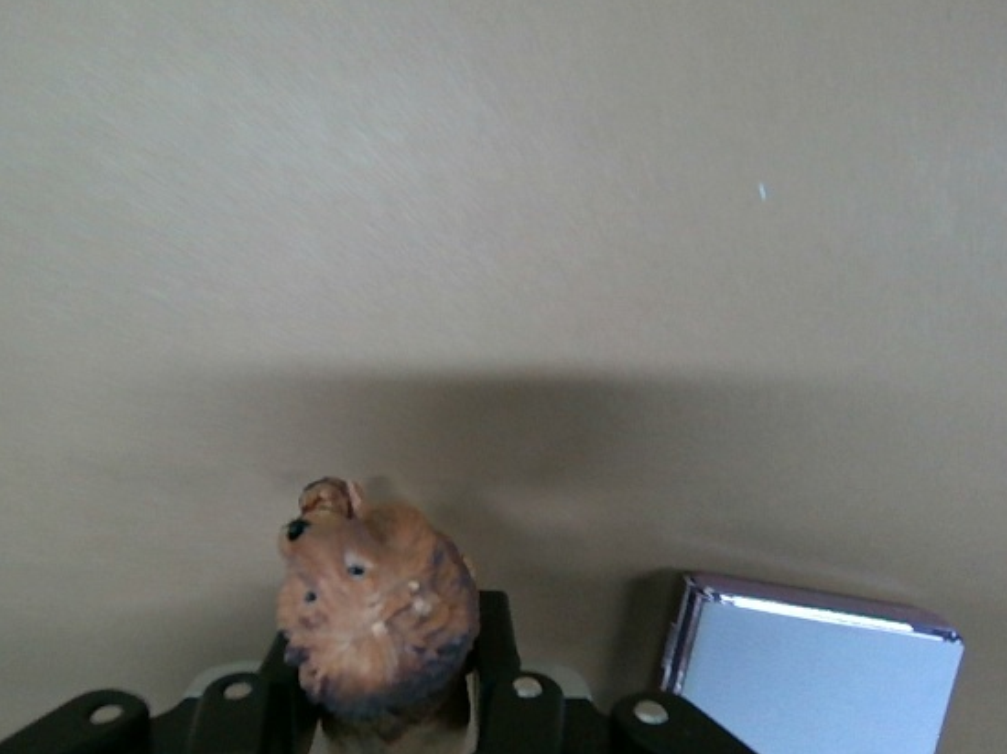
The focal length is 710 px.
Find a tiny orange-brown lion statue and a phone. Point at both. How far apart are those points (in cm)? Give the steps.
Tiny orange-brown lion statue: pixel (376, 610), depth ≈ 11.6 cm
Phone: pixel (813, 698), depth ≈ 18.6 cm
Difference in the image plane ≈ 11.9 cm
Depth difference = 18.6 - 11.6 = 7.0 cm
Straight-line distance = sqrt(difference in the image plane^2 + depth difference^2) = sqrt(11.9^2 + 7.0^2) = 13.8 cm
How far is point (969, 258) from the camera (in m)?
0.18
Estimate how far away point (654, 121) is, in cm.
18.0
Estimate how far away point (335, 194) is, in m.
0.18
